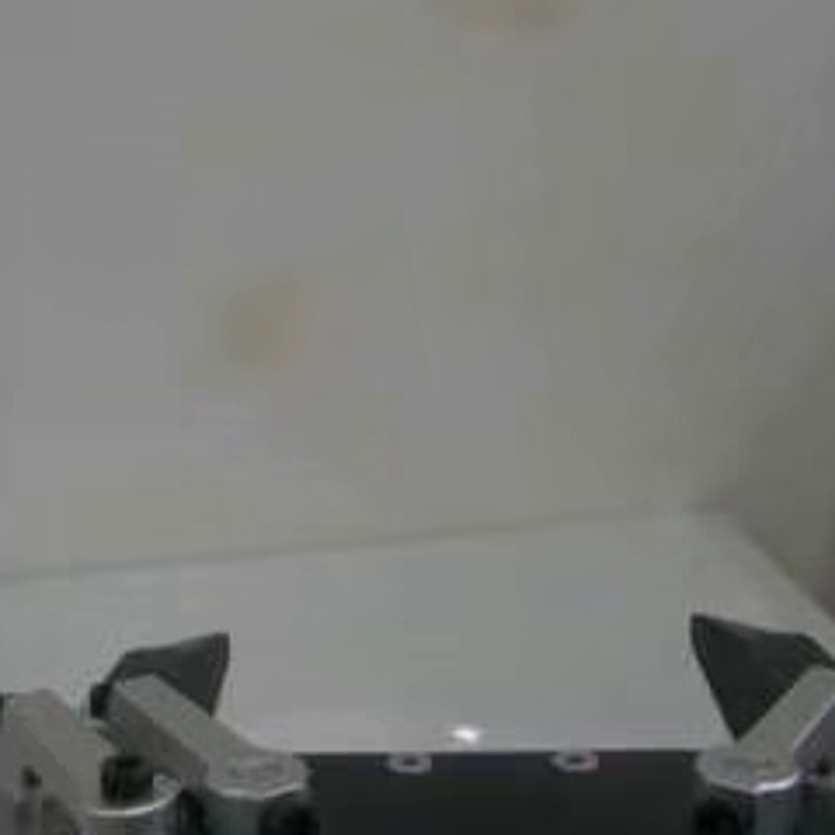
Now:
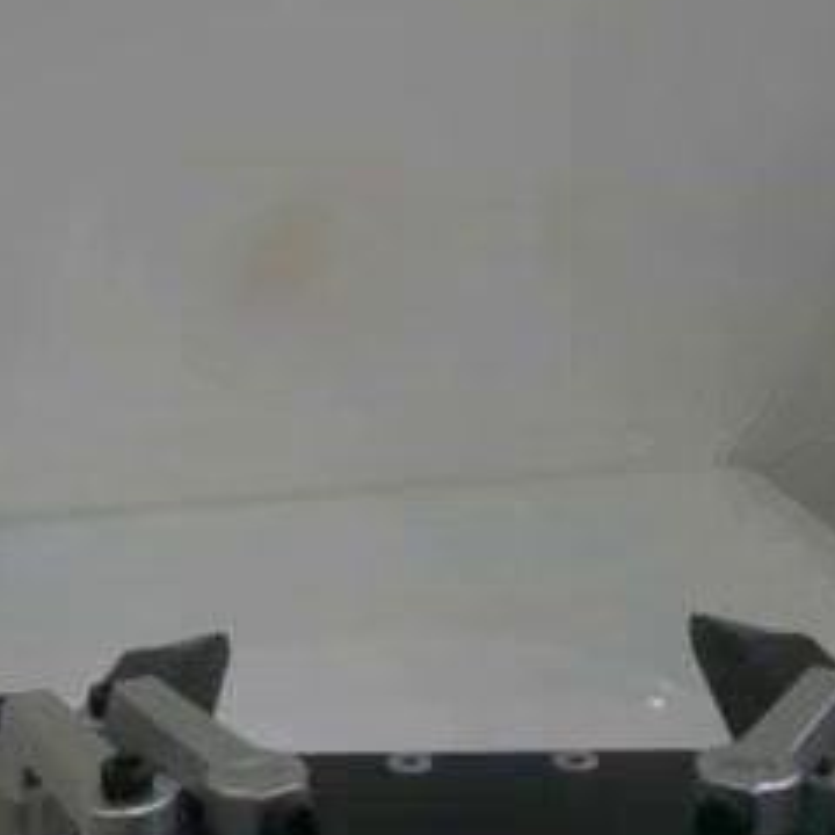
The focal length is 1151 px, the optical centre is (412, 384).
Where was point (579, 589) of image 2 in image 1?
[542, 650]
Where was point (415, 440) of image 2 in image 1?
[393, 494]
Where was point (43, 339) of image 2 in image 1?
[29, 406]
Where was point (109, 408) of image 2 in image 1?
[94, 470]
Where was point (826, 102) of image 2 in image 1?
[791, 157]
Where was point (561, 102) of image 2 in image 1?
[527, 166]
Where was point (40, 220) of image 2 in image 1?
[22, 294]
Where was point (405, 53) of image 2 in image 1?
[372, 124]
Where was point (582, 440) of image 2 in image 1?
[557, 490]
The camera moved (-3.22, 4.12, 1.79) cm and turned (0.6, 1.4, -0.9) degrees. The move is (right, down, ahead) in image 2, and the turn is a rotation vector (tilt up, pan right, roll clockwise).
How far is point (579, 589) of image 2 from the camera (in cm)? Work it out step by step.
Same point in image 1: (542, 650)
Lens distortion: small
Corrected for the turn = (542, 650) rotated by (-0.6, -1.4, 0.9) degrees = (510, 664)
Disparity in y = 664 − 589 = 75 px
Pixels from centre = 664 − 384 = 280 px
Depth = (focal length × move down − pixels from centre × move ahead) / disparity = (1151 × 4.12 − 280 × 1.79) / 75 = (4742.12 − 501.2) / 75 = 4240.92 / 75 = 56.5 cm
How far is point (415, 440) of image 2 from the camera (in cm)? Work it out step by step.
Same point in image 1: (393, 494)
Lens distortion: small
Corrected for the turn = (393, 494) rotated by (-0.6, -1.4, 0.9) degrees = (363, 506)
Disparity in y = 506 − 440 = 66 px
Pixels from centre = 506 − 384 = 122 px
Depth = (focal length × move down − pixels from centre × move ahead) / disparity = (1151 × 4.12 − 122 × 1.79) / 66 = (4742.12 − 218.38) / 66 = 4523.74 / 66 = 68.5 cm
